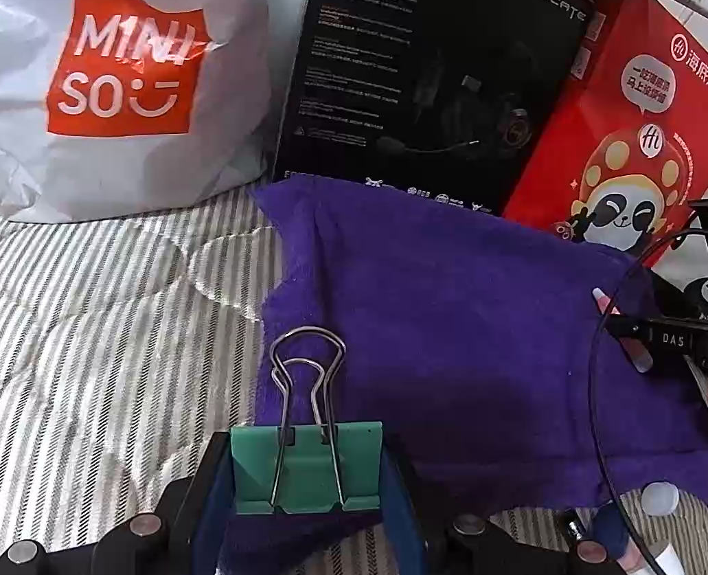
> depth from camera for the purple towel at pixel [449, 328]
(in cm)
Approx. 26.3 centimetres
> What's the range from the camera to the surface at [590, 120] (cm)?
Approx. 29.2 centimetres
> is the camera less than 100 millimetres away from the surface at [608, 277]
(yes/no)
No
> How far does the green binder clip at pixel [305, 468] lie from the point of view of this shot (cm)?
Approx. 10.6 centimetres
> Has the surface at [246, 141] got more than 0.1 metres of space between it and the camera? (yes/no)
Yes
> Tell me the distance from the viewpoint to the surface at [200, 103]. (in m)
Approx. 0.209 metres
